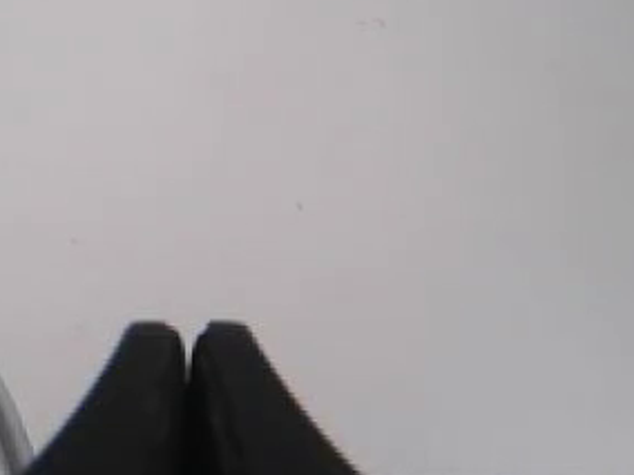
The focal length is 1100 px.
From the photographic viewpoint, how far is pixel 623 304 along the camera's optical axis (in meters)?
0.429

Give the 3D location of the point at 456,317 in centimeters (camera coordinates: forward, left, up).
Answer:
(41.3, -5.0, -2.9)

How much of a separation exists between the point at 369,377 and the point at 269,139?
0.487 feet

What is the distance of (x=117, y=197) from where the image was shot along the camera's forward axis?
451 millimetres

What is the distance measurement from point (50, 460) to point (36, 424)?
0.278m

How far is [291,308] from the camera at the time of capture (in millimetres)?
408

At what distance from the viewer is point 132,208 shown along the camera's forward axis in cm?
44.5

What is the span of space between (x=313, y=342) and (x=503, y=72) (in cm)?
22.5

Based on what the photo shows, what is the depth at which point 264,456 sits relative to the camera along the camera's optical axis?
8.9 cm

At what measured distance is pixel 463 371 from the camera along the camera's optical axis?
39.2 cm

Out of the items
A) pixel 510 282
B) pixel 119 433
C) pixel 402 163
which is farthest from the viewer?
pixel 402 163

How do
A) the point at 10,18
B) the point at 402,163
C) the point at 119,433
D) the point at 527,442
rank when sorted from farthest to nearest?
the point at 10,18 > the point at 402,163 > the point at 527,442 > the point at 119,433

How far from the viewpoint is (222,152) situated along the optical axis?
0.484m

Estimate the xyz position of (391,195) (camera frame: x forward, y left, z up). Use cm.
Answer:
(47.0, -3.1, 1.8)

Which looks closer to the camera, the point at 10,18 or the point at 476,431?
the point at 476,431

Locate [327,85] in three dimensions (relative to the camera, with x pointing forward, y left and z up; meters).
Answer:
(0.537, -0.005, 0.074)

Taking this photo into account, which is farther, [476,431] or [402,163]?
[402,163]

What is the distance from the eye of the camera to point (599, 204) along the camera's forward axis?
0.478 meters

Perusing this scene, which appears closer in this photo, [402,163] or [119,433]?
[119,433]

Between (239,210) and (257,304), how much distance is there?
0.057 m

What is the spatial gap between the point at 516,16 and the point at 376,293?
0.835 feet

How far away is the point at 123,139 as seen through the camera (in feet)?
1.591

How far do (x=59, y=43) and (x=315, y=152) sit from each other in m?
0.157
